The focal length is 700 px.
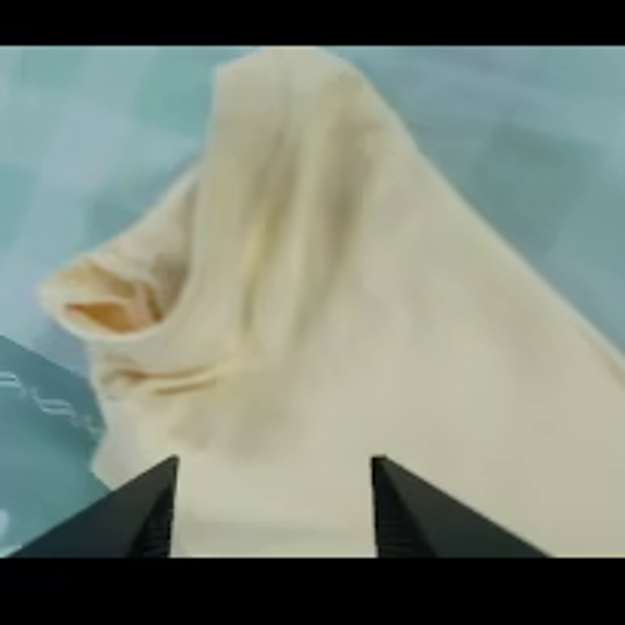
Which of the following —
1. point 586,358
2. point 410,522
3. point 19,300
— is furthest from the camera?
point 19,300

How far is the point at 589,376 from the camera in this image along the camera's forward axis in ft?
0.79

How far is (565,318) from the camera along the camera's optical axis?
0.801 feet

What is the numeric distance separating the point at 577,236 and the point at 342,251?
8.5 centimetres

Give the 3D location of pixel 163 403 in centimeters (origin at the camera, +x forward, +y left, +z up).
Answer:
(28.8, 6.2, -3.8)

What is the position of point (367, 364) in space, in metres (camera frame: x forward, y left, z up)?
(0.271, -0.021, -0.020)

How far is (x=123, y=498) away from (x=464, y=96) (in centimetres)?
18.9

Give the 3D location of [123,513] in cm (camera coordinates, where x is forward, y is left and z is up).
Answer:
(14.7, 4.1, -4.4)

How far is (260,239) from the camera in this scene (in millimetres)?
285

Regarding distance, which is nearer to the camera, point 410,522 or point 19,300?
point 410,522

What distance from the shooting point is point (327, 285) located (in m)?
0.28

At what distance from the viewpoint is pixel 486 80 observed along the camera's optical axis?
25.9 cm

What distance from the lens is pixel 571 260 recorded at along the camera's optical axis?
0.24m

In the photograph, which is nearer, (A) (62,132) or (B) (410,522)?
(B) (410,522)

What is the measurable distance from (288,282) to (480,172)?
0.08m

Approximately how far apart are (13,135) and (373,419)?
225 millimetres

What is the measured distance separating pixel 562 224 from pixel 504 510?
0.10 metres

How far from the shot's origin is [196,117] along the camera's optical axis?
0.991 feet

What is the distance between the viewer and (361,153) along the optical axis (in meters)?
0.28

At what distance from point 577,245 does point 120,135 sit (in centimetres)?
20.0

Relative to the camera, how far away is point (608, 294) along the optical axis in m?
0.24

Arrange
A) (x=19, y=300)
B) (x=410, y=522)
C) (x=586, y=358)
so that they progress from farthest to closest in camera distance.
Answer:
(x=19, y=300) > (x=586, y=358) > (x=410, y=522)

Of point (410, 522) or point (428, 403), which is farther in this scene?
point (428, 403)
